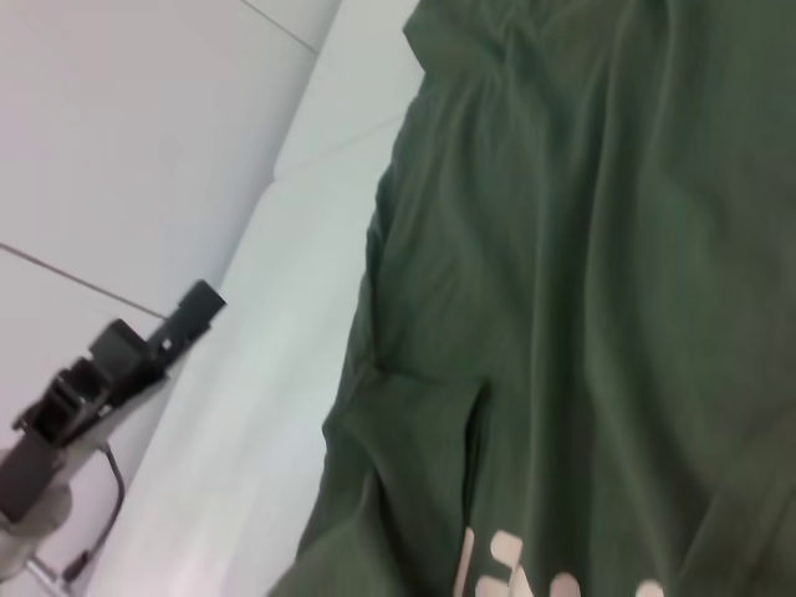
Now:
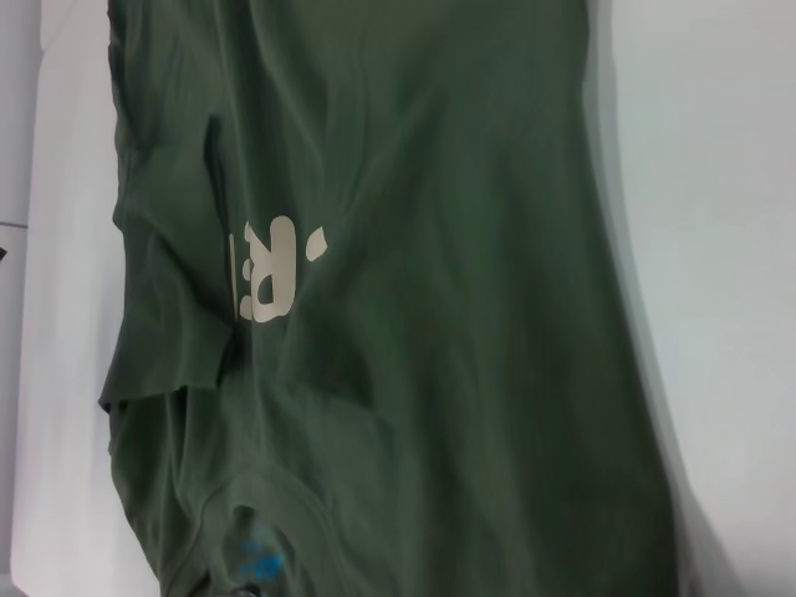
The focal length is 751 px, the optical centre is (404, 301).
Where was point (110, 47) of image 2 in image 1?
[369, 234]
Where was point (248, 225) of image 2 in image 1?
[504, 541]
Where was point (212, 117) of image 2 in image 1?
[485, 382]
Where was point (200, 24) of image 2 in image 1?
[494, 270]
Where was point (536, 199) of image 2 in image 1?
out of view
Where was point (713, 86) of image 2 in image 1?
out of view
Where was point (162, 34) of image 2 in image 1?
[437, 252]
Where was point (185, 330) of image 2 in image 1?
out of view
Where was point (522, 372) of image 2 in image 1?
out of view
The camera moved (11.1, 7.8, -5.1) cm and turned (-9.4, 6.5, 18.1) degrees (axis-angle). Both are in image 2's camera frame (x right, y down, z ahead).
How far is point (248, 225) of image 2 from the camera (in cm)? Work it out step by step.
Match in image 1: (504, 541)
Lens distortion: small
Corrected for the turn = (504, 541) rotated by (9.4, -6.5, -18.1) degrees = (465, 383)
Disparity in x = 465 - 248 = 217 px
Pixels from centre = 465 - 404 = 61 px
Depth = (focal length * move right - pixels from centre * move ahead) / disparity = (751 * 11.1 - 61 * (-5.1)) / 217 = (8336.1 - (-311.1)) / 217 = 8647.2 / 217 = 39.8 cm
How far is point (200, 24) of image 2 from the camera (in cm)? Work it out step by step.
Match in image 1: (494, 270)
Lens distortion: small
Corrected for the turn = (494, 270) rotated by (9.4, -6.5, -18.1) degrees = (377, 133)
Disparity in x = 377 - 200 = 177 px
Pixels from centre = 377 - 404 = -27 px
Depth = (focal length * move right - pixels from centre * move ahead) / disparity = (751 * 11.1 - (-27) * (-5.1)) / 177 = (8336.1 - 137.7) / 177 = 8198.4 / 177 = 46.3 cm
